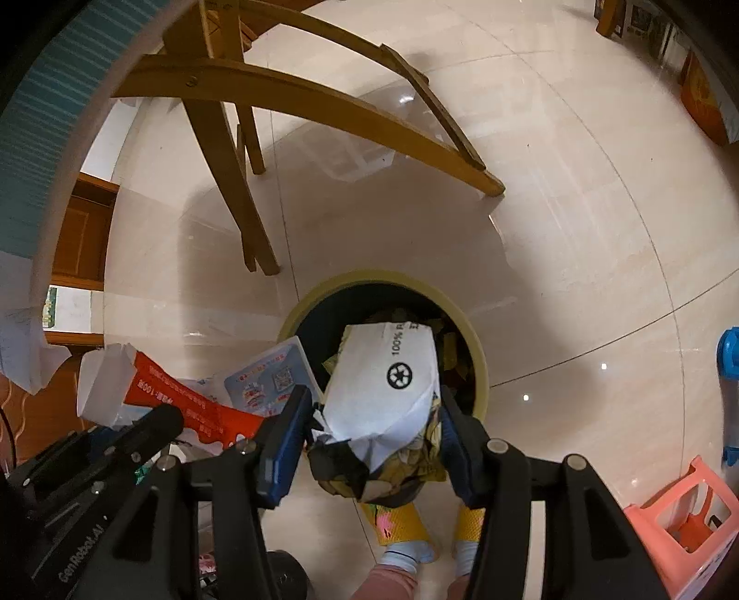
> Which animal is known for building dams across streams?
The beaver
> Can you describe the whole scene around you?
I'm looking down at a glossy tiled floor, with crumpled packaging between my gripper's jaws above a round container. A person in yellow slippers stands at the bottom of the view, and a wooden frame with legs stands near the top. There is also red and white packaging to the left and a pink plastic item at the lower right.
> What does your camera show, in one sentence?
It shows a gripper with crumpled white and patterned packaging between its jaws, over a round bin on a tiled floor, with someone's slippered feet nearby.
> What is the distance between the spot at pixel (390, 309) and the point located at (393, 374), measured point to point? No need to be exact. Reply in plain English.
approx 301 mm
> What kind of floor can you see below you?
Shiny, pale tiles
